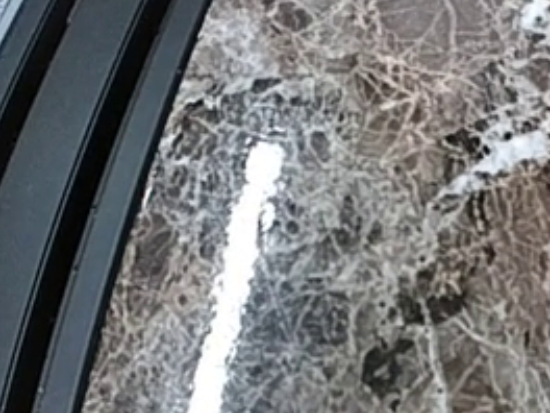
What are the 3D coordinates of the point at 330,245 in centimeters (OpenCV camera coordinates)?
(1.2, 0.8, 15.2)

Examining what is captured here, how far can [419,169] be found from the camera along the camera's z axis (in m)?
0.156

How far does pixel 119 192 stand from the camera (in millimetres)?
166

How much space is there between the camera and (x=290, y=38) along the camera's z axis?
0.177 m

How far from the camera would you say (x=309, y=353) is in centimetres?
14.2

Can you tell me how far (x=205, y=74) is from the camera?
176mm

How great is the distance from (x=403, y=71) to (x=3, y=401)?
12.0 cm

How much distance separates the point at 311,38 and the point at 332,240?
0.182ft

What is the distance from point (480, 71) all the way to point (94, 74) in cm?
9.7

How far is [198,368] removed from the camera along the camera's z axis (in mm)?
144

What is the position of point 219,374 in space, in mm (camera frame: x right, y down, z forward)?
(-12, 34, 143)

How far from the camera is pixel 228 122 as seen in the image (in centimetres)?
16.9

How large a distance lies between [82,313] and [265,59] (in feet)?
0.245

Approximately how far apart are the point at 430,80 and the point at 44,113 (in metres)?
0.097

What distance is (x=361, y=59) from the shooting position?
17.1 cm

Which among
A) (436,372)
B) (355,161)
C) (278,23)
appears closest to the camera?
(436,372)

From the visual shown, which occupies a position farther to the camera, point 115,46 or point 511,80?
point 115,46

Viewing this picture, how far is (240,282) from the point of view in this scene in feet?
0.496

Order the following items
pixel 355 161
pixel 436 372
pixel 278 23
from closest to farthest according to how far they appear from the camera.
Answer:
pixel 436 372
pixel 355 161
pixel 278 23

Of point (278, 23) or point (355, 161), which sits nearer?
point (355, 161)

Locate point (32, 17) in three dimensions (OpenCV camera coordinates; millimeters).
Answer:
(-71, -55, 195)

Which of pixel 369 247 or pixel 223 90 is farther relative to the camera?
pixel 223 90
